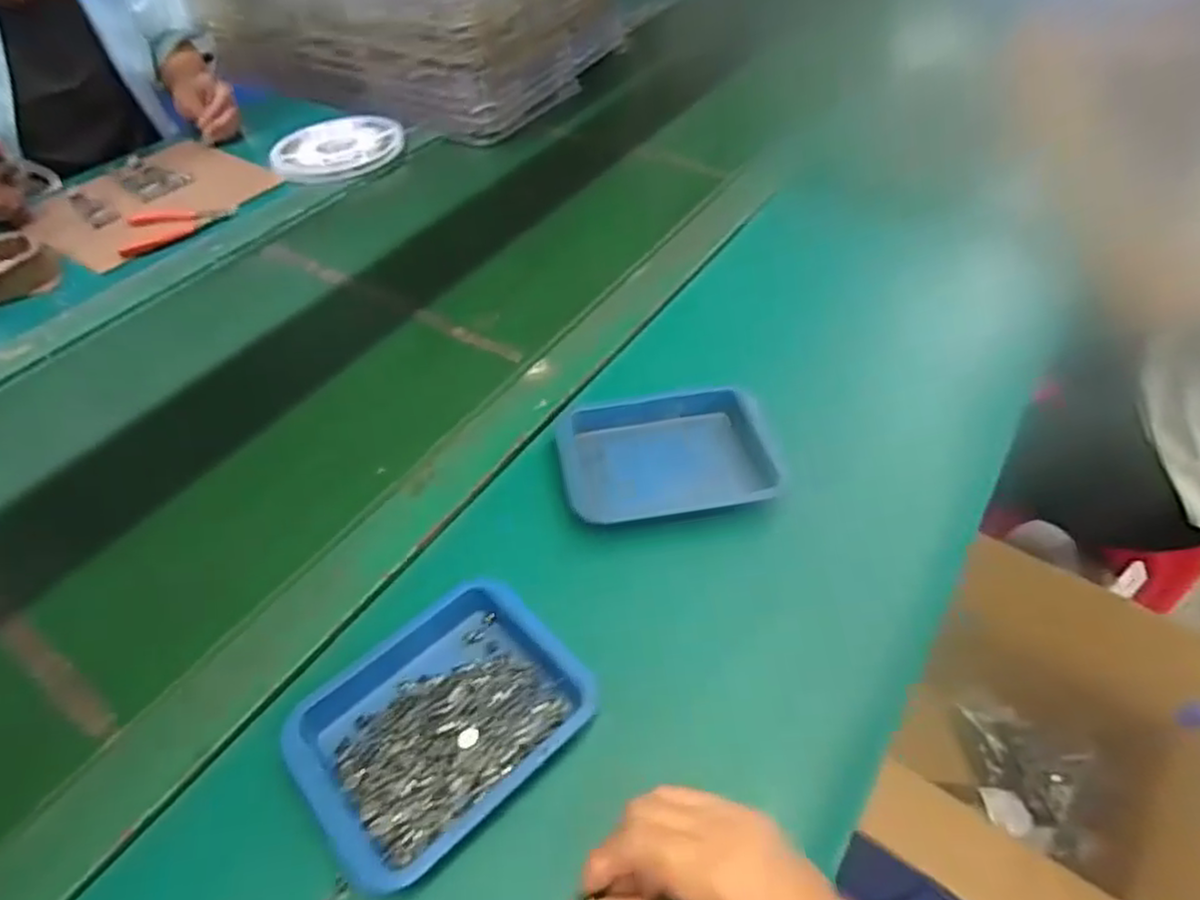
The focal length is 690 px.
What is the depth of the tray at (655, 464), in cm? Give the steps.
Edges: (561, 473), (770, 441)
Real size ≈ 16.2 cm
Size in pixels = √((770 − 561)² + (473 − 441)²) = 211 px
Depth = focal length × real size ÷ size in pixels = 690 × 16.2 ÷ 211 = 53.0 cm
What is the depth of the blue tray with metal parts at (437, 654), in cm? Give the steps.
Edges: (319, 827), (542, 624)
Real size ≈ 17.4 cm
Size in pixels = √((542 − 319)² + (827 − 624)²) = 302 px
Depth = focal length × real size ÷ size in pixels = 690 × 17.4 ÷ 302 = 39.8 cm
